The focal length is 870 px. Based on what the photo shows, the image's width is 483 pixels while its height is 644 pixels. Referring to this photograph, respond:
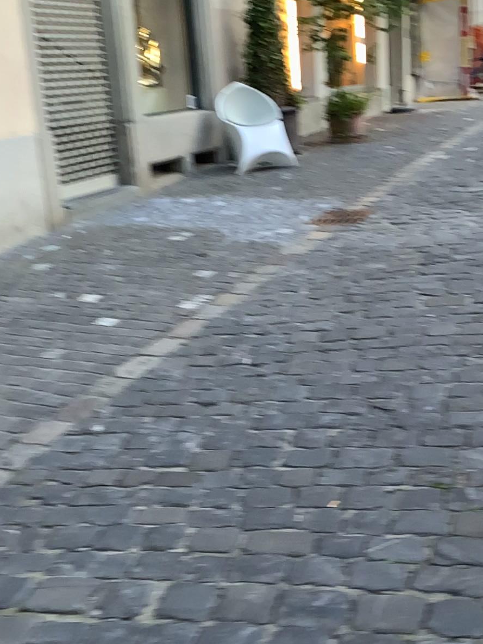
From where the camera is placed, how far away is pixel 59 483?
276 centimetres

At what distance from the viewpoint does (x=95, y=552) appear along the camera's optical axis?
7.72ft

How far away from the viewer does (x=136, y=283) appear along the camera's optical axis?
4.75m

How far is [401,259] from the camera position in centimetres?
465

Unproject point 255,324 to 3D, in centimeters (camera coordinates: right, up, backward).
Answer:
(6, -1, -395)

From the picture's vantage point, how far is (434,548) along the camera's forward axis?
2136 millimetres

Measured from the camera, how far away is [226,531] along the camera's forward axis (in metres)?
2.35

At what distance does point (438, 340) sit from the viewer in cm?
341

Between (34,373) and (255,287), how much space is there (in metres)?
1.32

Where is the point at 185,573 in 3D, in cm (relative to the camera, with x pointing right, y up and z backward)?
(-14, -62, -220)

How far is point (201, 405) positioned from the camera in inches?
125

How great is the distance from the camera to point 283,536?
229cm

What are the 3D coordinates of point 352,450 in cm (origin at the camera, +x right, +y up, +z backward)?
(34, -39, -267)
